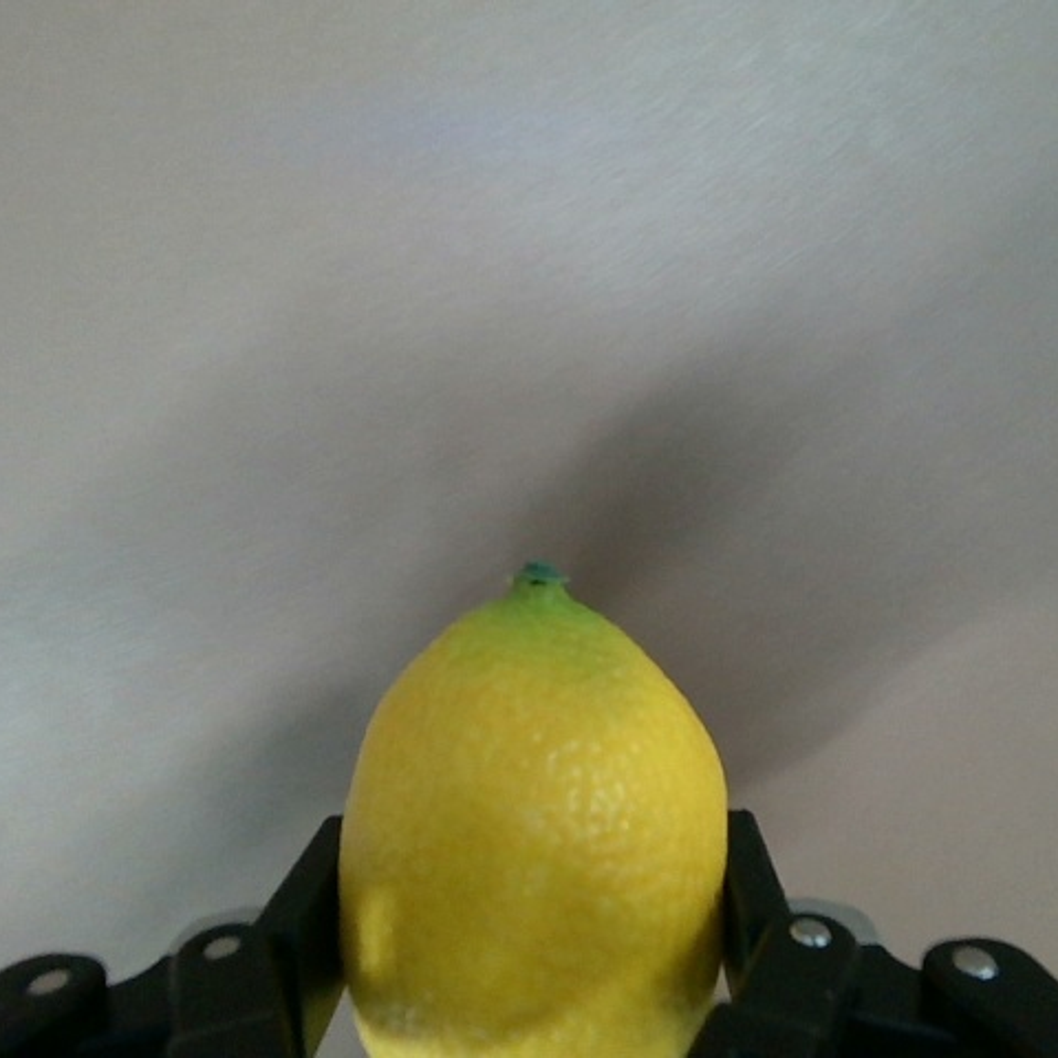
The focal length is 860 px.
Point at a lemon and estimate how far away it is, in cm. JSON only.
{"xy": [534, 832], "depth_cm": 10.8}
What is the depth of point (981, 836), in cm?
19.0
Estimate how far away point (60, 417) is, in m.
0.163
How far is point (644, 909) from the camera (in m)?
0.110
